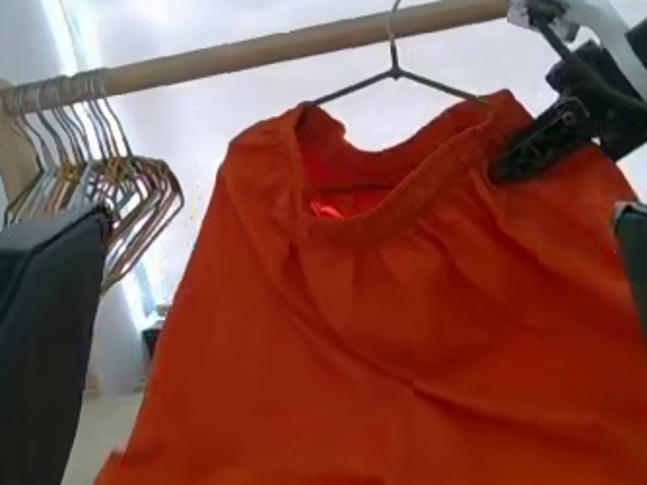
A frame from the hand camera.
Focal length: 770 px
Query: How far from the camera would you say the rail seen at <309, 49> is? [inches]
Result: 27.9 inches.
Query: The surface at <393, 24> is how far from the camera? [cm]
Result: 66.9 centimetres.
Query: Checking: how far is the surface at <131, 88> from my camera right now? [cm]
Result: 69.9 centimetres.
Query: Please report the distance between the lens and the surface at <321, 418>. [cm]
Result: 51.1 centimetres.
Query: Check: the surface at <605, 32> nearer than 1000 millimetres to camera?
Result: Yep.
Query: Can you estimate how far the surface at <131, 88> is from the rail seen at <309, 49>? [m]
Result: 0.171 metres.
